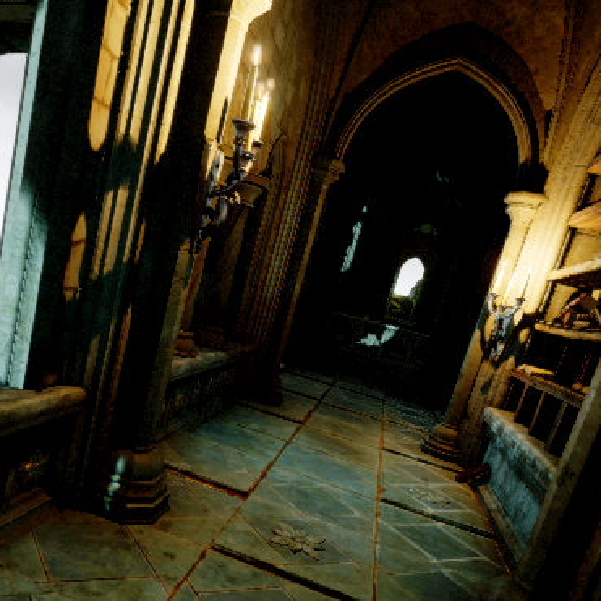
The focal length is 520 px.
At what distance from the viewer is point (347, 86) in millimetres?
7000

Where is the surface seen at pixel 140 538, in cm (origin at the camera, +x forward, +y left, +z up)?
(277, 94, -140)

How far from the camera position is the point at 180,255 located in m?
3.04

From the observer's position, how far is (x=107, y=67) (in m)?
2.63

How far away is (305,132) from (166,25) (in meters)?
4.07

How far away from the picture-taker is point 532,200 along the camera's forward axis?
649 cm

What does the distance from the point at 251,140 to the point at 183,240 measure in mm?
672

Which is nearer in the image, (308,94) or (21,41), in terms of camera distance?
(308,94)

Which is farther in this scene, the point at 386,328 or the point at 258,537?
the point at 386,328

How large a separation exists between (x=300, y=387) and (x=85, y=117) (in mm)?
6817

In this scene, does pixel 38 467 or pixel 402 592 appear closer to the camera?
pixel 38 467

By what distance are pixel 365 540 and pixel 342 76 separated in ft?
17.9

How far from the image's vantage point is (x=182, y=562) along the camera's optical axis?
2.66m

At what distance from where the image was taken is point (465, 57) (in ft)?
22.4

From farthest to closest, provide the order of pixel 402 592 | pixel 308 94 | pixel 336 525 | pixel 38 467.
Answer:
pixel 308 94 → pixel 336 525 → pixel 402 592 → pixel 38 467

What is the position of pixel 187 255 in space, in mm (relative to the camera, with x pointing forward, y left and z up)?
(3061, 681, 251)

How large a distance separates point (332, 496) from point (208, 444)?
1229 millimetres

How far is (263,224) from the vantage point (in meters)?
6.50

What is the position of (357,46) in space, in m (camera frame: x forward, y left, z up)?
(6.75, -0.58, 2.87)

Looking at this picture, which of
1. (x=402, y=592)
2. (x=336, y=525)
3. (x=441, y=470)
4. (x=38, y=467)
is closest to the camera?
(x=38, y=467)

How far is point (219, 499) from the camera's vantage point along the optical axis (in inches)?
145

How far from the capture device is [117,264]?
2.84m

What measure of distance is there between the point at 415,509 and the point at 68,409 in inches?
126
